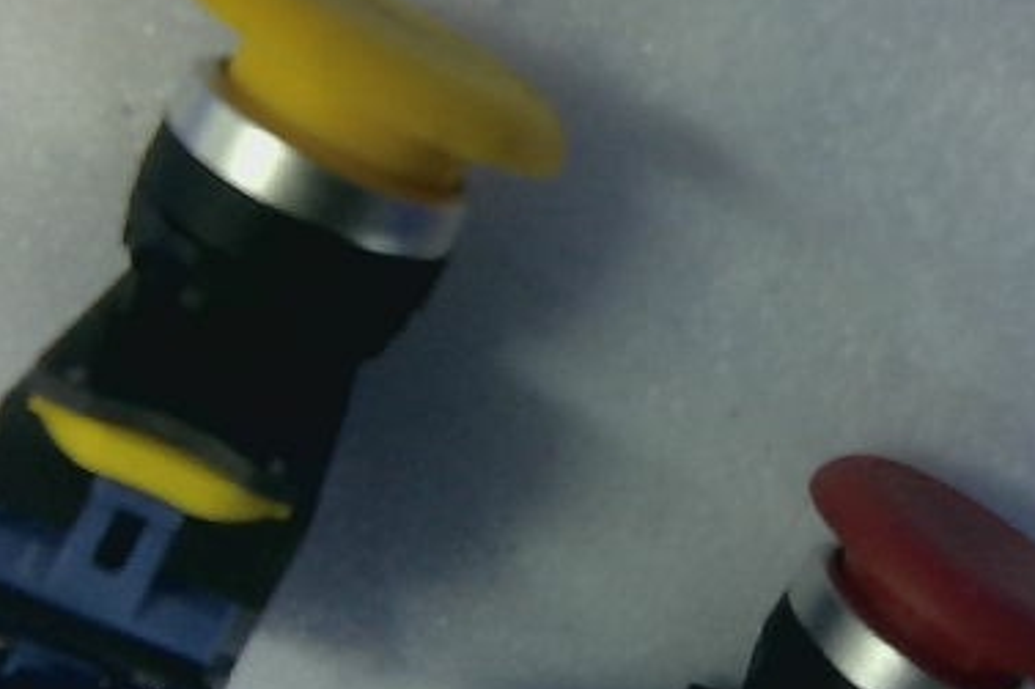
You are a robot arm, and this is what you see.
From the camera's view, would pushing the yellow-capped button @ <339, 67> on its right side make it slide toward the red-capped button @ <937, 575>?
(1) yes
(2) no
2
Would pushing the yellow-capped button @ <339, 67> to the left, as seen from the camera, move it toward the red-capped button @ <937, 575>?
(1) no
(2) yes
1
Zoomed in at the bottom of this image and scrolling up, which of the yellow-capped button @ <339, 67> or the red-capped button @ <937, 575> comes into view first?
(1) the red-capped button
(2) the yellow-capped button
1
